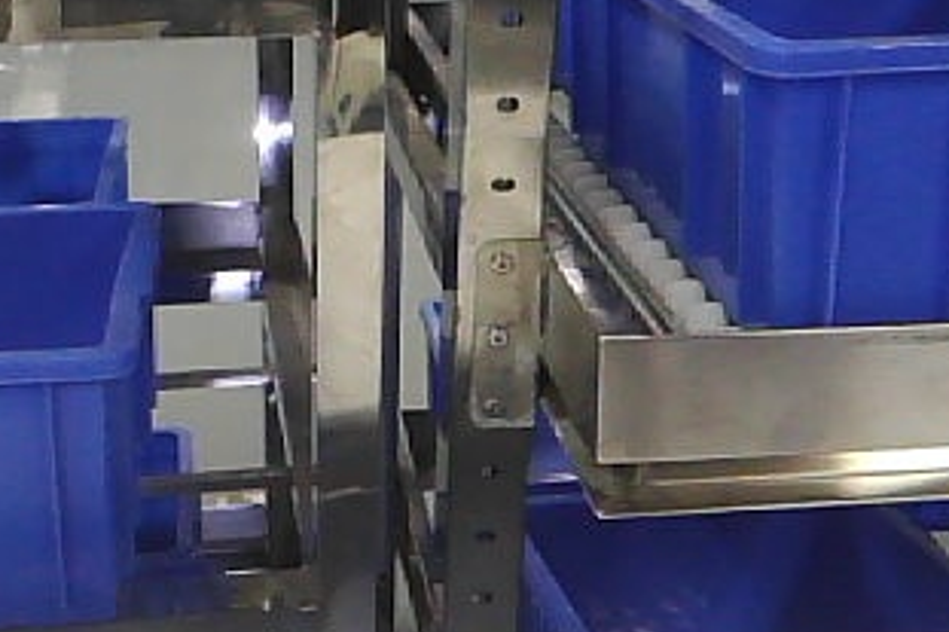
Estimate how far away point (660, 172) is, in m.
0.953
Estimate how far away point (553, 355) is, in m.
0.895
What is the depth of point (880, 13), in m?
1.185
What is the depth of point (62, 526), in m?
0.875
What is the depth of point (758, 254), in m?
0.774
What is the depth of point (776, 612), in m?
1.420
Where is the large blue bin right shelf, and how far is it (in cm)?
(904, 108), 74.5 cm
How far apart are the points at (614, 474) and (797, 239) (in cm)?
16.1
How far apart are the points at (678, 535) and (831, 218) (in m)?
0.686
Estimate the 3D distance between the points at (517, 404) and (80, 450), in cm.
26.0
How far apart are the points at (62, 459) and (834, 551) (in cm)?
86.1
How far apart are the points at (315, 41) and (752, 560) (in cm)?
85.9
